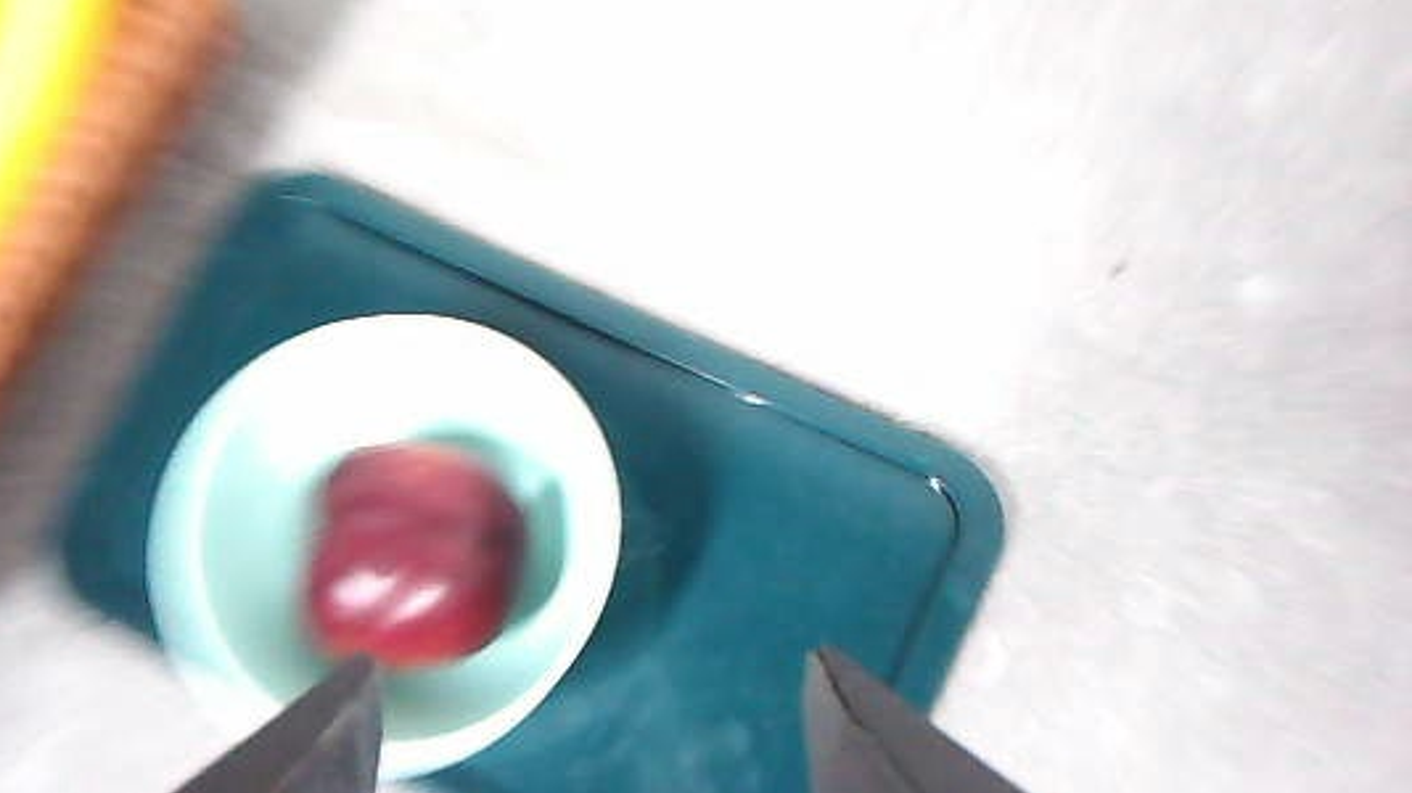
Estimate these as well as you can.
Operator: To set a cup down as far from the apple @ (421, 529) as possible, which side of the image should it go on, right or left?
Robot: right
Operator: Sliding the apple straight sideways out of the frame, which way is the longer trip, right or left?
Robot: right
